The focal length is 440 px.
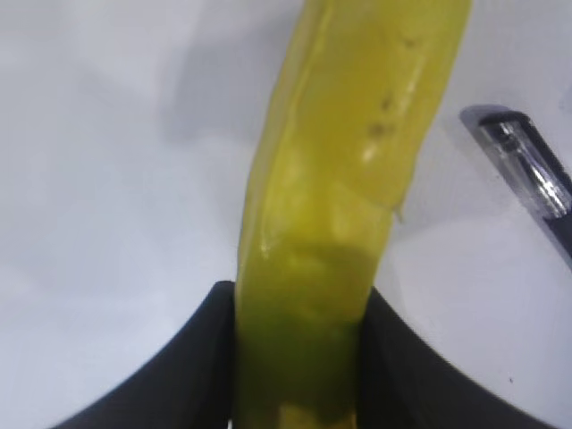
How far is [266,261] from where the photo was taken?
97mm

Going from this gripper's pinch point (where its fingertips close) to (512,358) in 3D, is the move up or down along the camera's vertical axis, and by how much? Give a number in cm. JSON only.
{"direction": "down", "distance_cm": 2.6}

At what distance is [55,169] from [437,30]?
0.12 metres

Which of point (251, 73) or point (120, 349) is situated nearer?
point (251, 73)

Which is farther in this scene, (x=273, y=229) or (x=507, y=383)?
(x=507, y=383)

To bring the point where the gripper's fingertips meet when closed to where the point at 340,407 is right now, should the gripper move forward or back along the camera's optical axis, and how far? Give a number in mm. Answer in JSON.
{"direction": "back", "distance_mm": 18}

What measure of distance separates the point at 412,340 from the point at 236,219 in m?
0.08

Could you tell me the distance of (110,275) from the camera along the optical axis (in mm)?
158

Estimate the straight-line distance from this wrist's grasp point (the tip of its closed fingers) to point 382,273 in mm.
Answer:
47

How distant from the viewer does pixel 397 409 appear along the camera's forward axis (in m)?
0.07

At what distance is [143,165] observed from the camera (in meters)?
0.15

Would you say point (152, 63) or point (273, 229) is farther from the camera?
point (152, 63)

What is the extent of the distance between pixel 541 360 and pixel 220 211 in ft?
0.42

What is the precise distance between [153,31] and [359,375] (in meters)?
0.11

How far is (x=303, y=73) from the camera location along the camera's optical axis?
9.2 cm

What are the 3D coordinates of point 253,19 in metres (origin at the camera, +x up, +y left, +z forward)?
(0.054, 0.010, 0.133)

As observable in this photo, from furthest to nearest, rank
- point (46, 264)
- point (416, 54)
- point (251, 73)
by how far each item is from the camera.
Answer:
point (46, 264) → point (251, 73) → point (416, 54)

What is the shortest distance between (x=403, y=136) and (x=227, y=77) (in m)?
0.07

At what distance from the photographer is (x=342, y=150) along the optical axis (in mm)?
93

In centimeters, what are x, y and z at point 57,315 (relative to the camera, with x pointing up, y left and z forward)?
(-4.2, 8.4, 16.3)

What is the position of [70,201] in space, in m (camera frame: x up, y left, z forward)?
(-0.001, 0.074, 0.151)

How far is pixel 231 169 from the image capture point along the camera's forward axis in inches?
5.75

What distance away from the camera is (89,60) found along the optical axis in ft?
0.45

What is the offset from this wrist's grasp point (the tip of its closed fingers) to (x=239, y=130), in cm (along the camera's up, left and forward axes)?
(5.4, 1.8, 2.2)

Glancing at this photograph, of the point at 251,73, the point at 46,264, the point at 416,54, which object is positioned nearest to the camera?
the point at 416,54

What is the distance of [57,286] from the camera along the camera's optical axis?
0.16 m

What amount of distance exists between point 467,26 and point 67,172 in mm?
135
